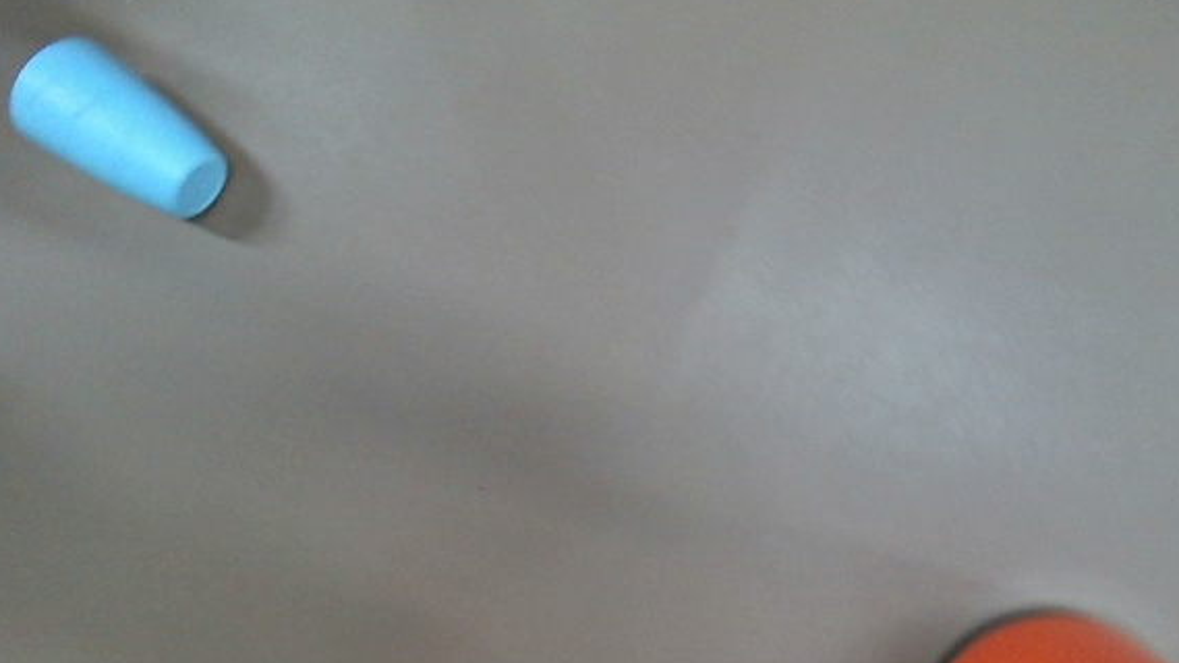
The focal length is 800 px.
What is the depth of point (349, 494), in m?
0.608
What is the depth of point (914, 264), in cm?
55.3
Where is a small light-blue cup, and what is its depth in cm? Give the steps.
Position in the image: (79, 100)
Edges: (95, 175), (147, 85)
Size in the image = sqrt((147 - 95)^2 + (175 - 85)^2) = 104 px
True size ≈ 7.0 cm
Depth = focal length * true size / size in the image = 800 * 7.0 / 104 = 53.8 cm
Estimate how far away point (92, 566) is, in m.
0.632
